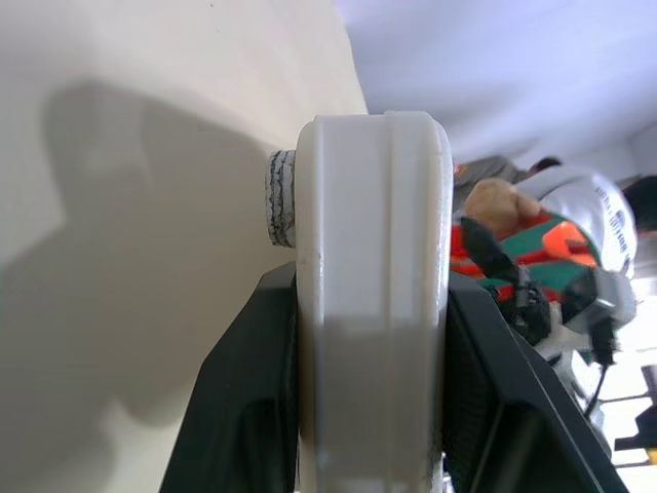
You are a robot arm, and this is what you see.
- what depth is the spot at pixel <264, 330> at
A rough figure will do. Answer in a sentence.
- That's 6 cm.
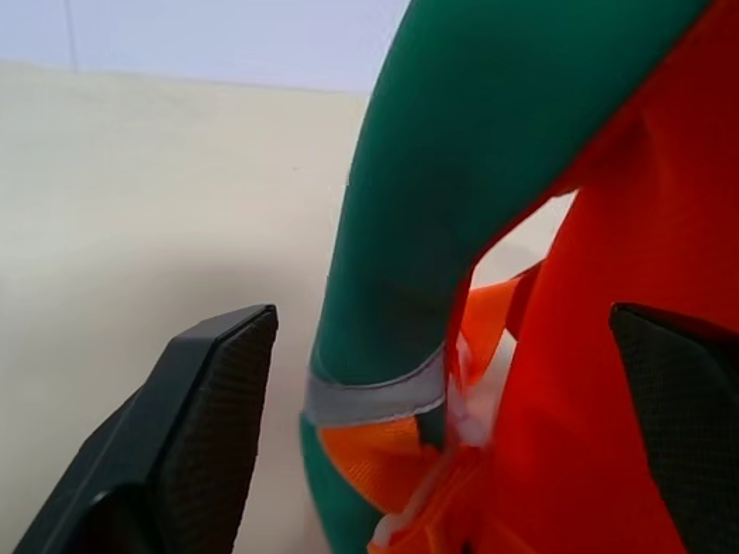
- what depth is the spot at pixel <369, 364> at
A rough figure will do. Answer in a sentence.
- That's 12 cm.
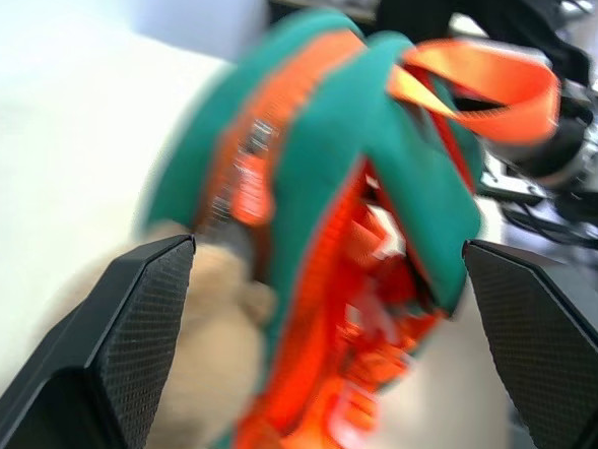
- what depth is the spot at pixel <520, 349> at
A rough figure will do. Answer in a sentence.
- That's 8 cm.
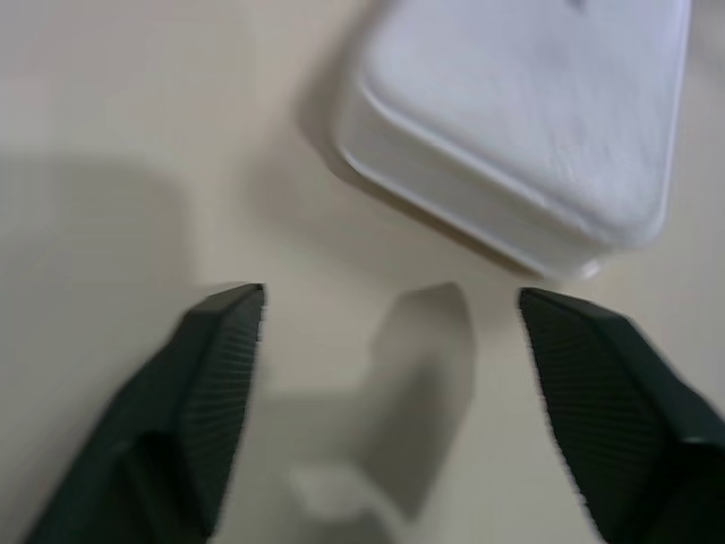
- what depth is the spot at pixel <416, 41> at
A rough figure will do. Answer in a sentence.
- That's 10 cm.
